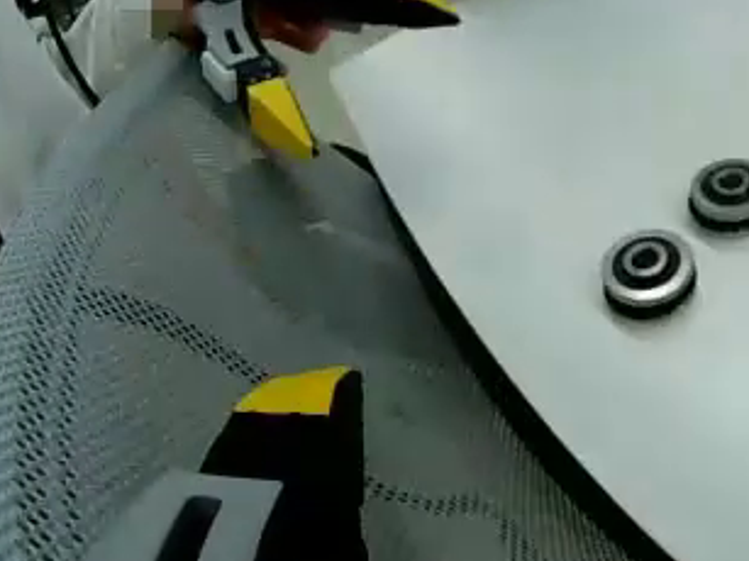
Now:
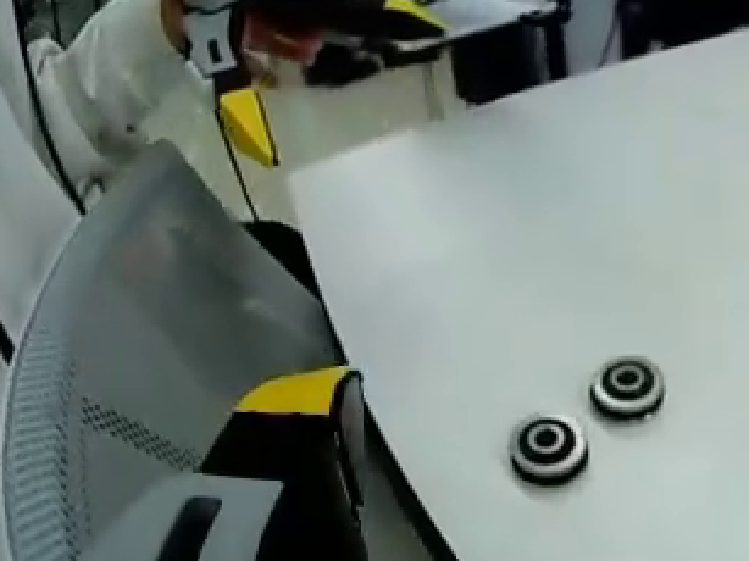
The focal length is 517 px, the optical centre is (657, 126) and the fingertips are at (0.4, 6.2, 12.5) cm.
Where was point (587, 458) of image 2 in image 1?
[693, 278]
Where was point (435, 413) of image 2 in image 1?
[510, 266]
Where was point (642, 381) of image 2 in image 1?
out of view
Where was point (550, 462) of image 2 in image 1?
[651, 286]
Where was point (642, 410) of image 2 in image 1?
out of view
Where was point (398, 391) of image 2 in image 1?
[466, 256]
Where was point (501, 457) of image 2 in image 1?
[592, 291]
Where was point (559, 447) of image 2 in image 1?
[661, 268]
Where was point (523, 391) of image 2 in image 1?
[609, 218]
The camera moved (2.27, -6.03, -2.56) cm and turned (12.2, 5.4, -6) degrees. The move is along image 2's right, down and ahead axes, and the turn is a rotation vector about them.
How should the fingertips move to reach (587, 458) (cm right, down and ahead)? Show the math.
Match in image 1: (693, 278)
Lens distortion: too large to triangulate
Estimated depth ≈ 23.4 cm
Right of the camera ≈ -3.8 cm
Down from the camera ≈ 17.8 cm
From the fingertips = (right, down, depth) − fingertips = (-3.8, 17.8, 23.4) − (0.4, 6.2, 12.5) = (-4.2, 11.6, 10.9) cm
Between the fingers? no
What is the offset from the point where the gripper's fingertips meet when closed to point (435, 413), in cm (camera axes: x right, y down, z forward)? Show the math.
Match in image 1: (510, 266)
Lens distortion: too large to triangulate
Estimated depth ≈ 26.0 cm
Right of the camera ≈ -13.6 cm
Down from the camera ≈ 17.6 cm
From the fingertips = (right, down, depth) − fingertips = (-13.6, 17.6, 26.0) − (0.4, 6.2, 12.5) = (-14.0, 11.4, 13.5) cm
Between the fingers? no
